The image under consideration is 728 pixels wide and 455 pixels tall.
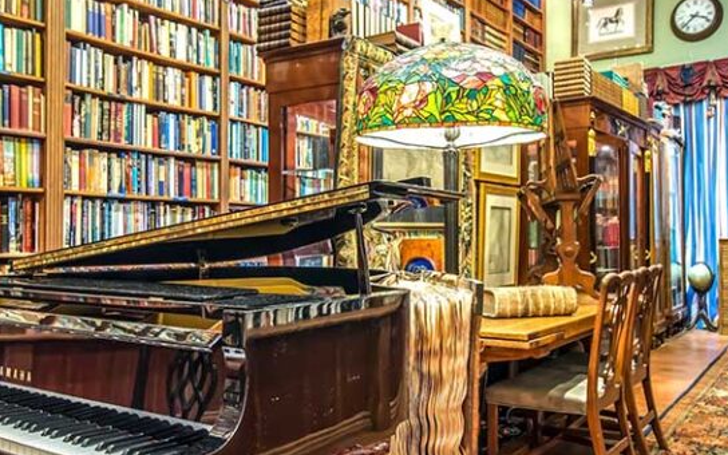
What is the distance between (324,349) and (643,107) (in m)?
5.01

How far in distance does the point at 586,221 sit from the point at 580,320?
2048 millimetres

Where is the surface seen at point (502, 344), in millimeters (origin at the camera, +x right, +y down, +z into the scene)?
(443, 374, 2206)

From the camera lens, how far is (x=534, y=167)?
4501 mm

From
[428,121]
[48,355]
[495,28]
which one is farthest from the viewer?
[495,28]

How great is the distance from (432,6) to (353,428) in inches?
87.9

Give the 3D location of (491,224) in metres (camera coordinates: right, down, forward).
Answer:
(0.72, -0.02, 3.91)

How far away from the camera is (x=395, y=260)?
2838mm

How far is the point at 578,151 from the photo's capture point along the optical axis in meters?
4.44

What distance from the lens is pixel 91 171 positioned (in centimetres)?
341

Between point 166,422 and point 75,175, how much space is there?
2406 mm

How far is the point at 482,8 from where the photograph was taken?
626 centimetres

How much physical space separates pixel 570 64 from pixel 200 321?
12.1 ft

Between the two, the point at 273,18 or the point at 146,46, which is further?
the point at 146,46

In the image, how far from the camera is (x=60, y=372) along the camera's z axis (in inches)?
57.7

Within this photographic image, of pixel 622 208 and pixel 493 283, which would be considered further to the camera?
pixel 622 208

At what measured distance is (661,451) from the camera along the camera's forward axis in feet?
10.2

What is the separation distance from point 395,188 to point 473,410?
2.43 ft

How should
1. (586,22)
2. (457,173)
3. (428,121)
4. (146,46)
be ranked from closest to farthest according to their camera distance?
(428,121) → (457,173) → (146,46) → (586,22)

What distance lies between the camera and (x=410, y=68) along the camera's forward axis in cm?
187

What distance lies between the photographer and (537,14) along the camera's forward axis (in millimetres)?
7252

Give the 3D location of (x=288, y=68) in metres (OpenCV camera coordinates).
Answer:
(-0.31, -0.65, 2.87)

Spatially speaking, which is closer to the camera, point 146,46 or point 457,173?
point 457,173
